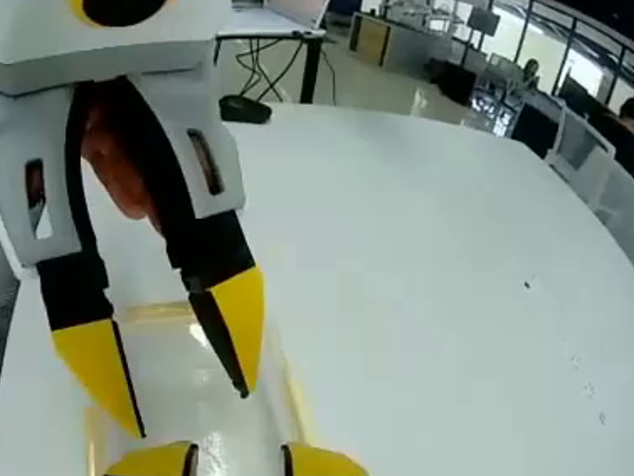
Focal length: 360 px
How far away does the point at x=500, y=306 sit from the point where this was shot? 14.8 in
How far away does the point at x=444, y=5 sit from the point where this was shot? 178.4 in
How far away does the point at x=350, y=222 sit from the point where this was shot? 16.4 in
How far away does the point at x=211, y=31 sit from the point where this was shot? 4.0 in
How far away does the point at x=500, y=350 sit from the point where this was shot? 12.9 in
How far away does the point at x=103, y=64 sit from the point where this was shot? 3.5 in
